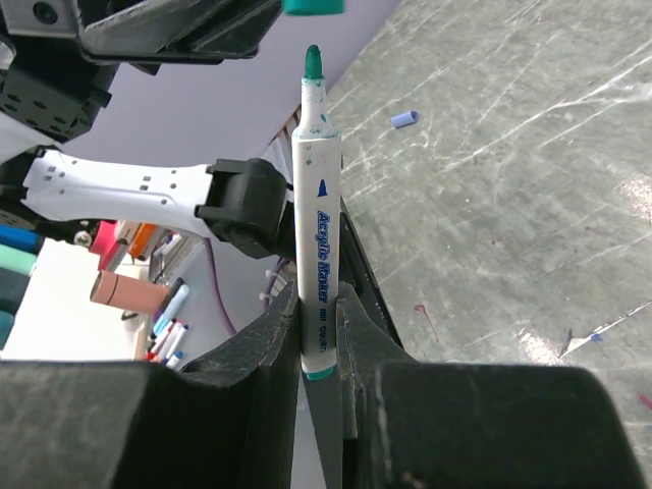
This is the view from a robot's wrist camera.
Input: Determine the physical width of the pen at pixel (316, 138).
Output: 1.2 cm.
